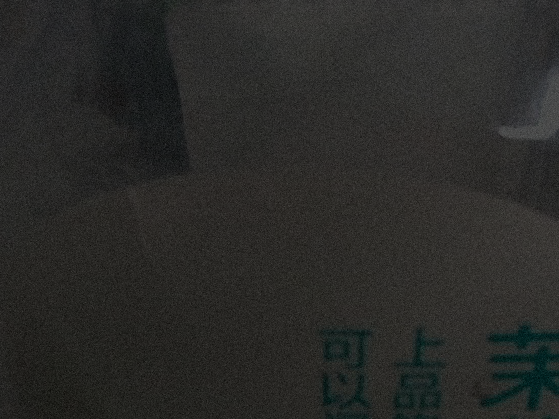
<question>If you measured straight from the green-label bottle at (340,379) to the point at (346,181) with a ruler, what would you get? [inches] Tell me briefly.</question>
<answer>It's about 0.6 inches.</answer>
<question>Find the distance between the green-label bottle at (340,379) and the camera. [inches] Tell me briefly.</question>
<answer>2.2 inches, roughly.</answer>
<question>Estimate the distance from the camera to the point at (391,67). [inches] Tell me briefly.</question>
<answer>Estimated at 2.1 inches.</answer>
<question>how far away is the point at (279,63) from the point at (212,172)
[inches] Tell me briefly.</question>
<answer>Around 0.3 inches, point to point.</answer>
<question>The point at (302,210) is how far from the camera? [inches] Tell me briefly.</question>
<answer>2.1 inches.</answer>
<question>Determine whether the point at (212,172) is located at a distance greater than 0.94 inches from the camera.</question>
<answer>Yes.</answer>
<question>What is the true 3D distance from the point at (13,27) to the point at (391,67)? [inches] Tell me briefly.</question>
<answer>It comes to 1.2 inches.</answer>
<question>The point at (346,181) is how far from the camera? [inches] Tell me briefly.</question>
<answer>About 2.0 inches from the camera.</answer>
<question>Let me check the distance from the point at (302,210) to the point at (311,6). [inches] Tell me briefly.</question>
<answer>Straight line: 0.5 inches.</answer>
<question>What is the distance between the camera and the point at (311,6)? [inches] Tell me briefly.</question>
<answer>Somewhere near 2.1 inches.</answer>
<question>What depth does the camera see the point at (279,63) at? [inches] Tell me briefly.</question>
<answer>2.1 inches or so.</answer>
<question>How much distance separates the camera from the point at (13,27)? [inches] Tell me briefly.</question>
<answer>Approximately 2.5 inches.</answer>
